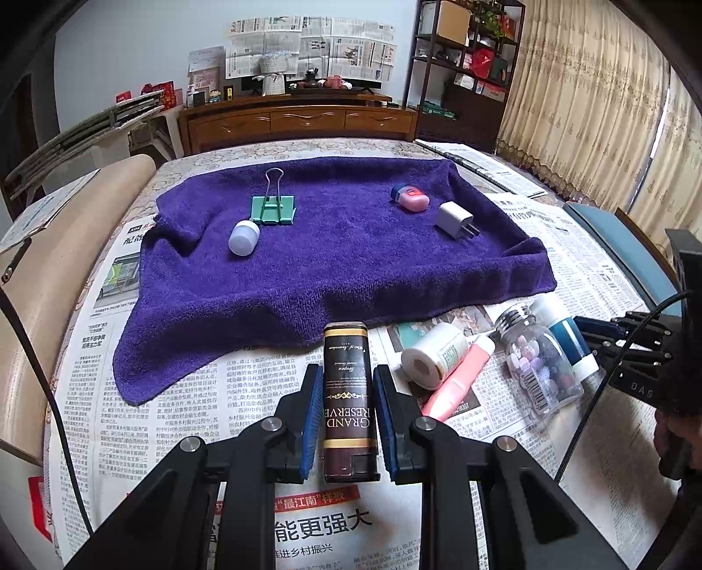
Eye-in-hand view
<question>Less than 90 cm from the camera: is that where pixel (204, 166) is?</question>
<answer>yep</answer>
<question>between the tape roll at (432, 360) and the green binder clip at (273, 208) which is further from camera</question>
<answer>The farther one is the green binder clip.</answer>
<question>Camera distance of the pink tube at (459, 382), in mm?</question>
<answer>Looks like 143 mm.</answer>
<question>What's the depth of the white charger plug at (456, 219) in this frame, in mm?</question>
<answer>Looks like 236 mm.</answer>
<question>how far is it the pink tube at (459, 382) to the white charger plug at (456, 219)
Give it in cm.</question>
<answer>Roughly 16.3 cm.</answer>
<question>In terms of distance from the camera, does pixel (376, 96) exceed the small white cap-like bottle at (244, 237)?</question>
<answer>yep</answer>
